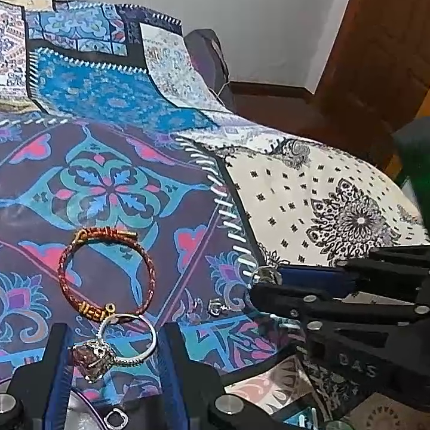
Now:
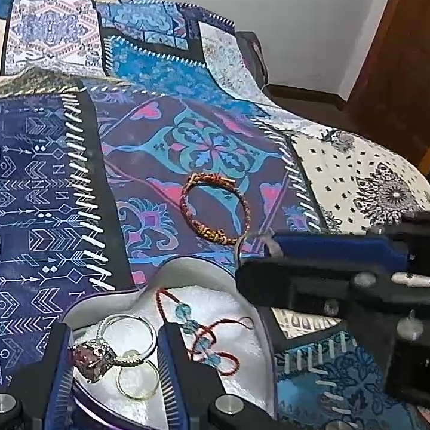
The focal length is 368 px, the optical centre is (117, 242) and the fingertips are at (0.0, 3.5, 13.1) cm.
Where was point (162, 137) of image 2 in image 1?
[45, 183]
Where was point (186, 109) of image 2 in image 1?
[86, 139]
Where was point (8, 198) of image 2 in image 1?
out of view
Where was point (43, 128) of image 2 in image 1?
out of view
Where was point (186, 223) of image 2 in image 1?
[65, 299]
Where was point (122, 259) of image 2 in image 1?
out of view
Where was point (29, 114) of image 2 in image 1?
out of view
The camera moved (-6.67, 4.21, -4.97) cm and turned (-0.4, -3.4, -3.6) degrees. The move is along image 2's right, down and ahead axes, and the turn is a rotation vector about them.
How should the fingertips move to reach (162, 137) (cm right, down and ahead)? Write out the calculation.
Same point in image 1: (45, 183)
Lens distortion: small
With the camera's turn undone = (45, 183) rotated by (0.4, 3.4, 3.6) degrees = (71, 177)
Parallax in x = 71 - 162 = -91 px
Pixels from centre = 71 - 117 = -46 px
Depth = (focal length · move right - pixels from centre · move ahead) / parallax = (368 · (-6.67) - (-46) · (-4.97)) / (-91) = (-2454.56 - 228.62) / (-91) = -2683.18 / (-91) = 29.5 cm
Right of the camera ≈ 3.7 cm
Down from the camera ≈ -8.7 cm
Offset = (right, down, depth) - fingertips = (3.7, -8.7, 29.5) - (0.0, 3.5, 13.1) = (3.7, -12.2, 16.4) cm
Is that point where the fingertips would close? no
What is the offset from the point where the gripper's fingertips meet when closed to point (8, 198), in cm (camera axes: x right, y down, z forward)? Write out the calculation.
Same point in image 1: out of view, so can't triangulate
Estimated depth ≈ 23.6 cm
Right of the camera ≈ -7.3 cm
Down from the camera ≈ -2.9 cm
Offset = (right, down, depth) - fingertips = (-7.3, -2.9, 23.6) - (0.0, 3.5, 13.1) = (-7.3, -6.4, 10.5) cm
Is that point where the fingertips would close? no
